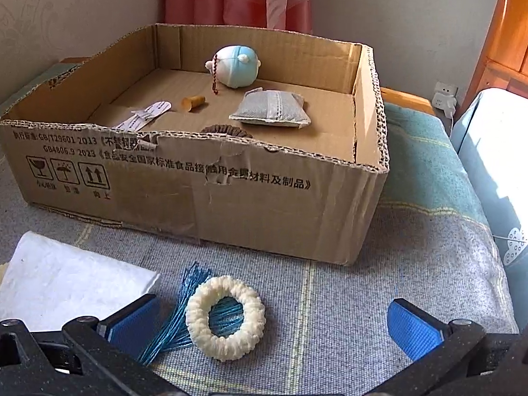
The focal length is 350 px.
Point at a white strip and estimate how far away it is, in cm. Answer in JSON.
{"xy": [147, 114], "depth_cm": 27.9}
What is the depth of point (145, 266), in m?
0.20
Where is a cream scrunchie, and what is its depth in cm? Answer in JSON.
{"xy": [226, 318], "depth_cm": 18.0}
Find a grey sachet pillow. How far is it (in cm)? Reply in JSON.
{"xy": [272, 109], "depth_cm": 27.4}
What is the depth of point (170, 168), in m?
0.18
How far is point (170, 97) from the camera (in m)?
0.33
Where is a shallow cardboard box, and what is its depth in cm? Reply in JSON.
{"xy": [241, 197], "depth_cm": 18.2}
